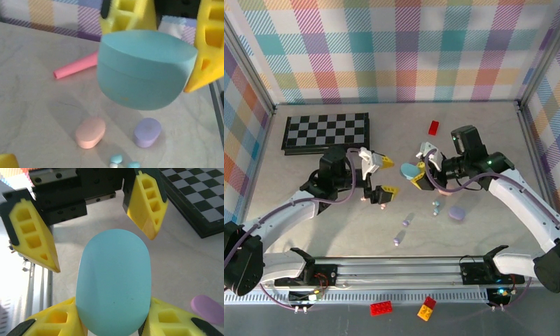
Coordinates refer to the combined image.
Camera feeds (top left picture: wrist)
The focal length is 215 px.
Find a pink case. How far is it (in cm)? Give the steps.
Pixel: (90, 133)
Edges: (78, 144), (103, 119)
Apparent span = sqrt((103 - 78)^2 + (144 - 119)^2) = 35 px
Physical span ≈ 6.0 cm
Depth = focal length * physical span / apparent span = 215 * 6.0 / 35 = 36.9 cm
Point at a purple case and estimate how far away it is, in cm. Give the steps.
Pixel: (146, 133)
Edges: (137, 146), (155, 119)
Apparent span = sqrt((155 - 137)^2 + (146 - 119)^2) = 32 px
Physical span ≈ 6.0 cm
Depth = focal length * physical span / apparent span = 215 * 6.0 / 32 = 40.3 cm
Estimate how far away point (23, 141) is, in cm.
35.6
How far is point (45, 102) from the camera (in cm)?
43.6
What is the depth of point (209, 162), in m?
0.373
